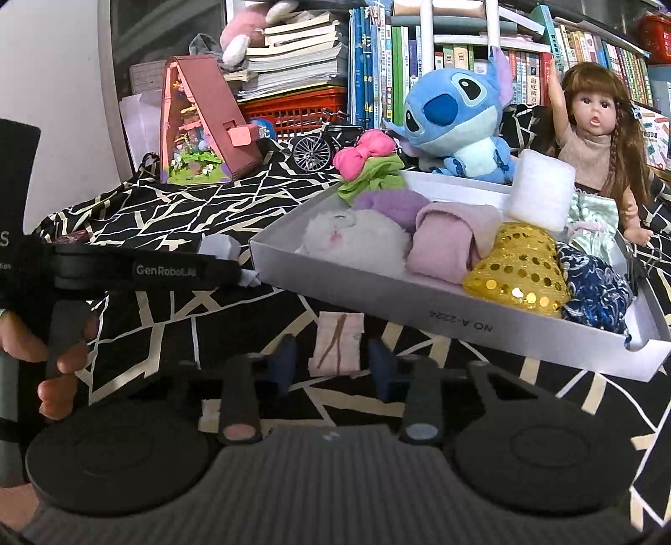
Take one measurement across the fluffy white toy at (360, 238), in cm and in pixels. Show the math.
Real span ≈ 7.7 cm
Endpoints: (307, 225), (409, 250)
Apparent span = √((409 - 307)² + (250 - 225)²) = 105 px
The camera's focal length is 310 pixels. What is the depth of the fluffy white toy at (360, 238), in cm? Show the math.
Depth = focal length · real span / apparent span = 310 · 7.7 / 105 = 22.7 cm
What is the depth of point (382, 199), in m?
0.259
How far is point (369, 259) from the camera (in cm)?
20.0
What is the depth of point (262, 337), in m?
0.191
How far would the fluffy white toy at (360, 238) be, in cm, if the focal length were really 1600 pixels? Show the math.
Depth = focal length · real span / apparent span = 1600 · 7.7 / 105 = 117.3 cm
